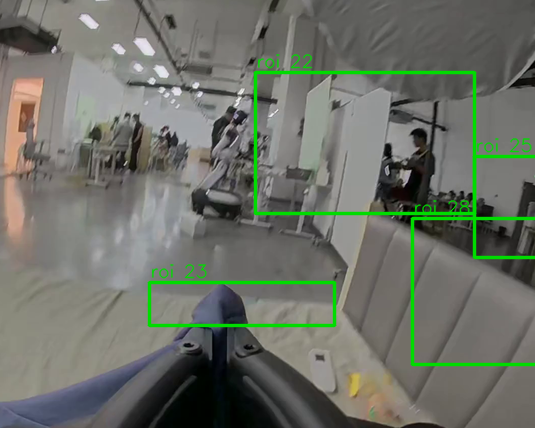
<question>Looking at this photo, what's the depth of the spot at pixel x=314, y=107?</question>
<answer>Depth: 4.07 metres.</answer>
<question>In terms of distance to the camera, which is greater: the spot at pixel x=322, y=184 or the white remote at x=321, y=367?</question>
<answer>The spot at pixel x=322, y=184 is the farther one.</answer>
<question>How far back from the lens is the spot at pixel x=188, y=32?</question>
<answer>About 6.44 metres.</answer>
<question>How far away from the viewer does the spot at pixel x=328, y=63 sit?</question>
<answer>Approximately 5.48 metres.</answer>
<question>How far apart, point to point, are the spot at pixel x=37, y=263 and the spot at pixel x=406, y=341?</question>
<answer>It comes to 2.31 metres.</answer>
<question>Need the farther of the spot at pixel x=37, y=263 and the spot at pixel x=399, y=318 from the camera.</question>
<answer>The spot at pixel x=37, y=263 sits farther back.</answer>
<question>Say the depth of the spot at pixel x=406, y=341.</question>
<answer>I'd estimate 0.62 metres.</answer>
